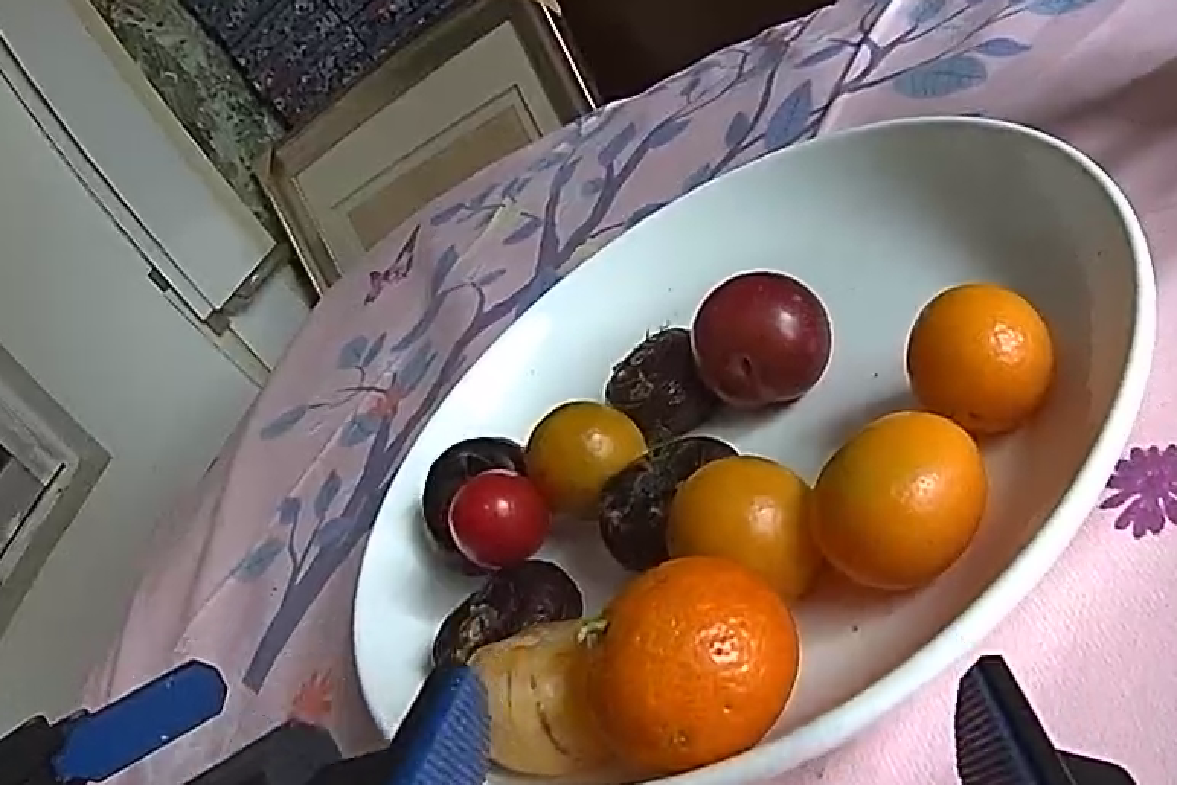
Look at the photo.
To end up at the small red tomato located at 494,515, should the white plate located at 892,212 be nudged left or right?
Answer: left
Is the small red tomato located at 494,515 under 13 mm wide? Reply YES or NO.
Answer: NO
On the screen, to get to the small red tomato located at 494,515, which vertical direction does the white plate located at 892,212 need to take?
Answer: down
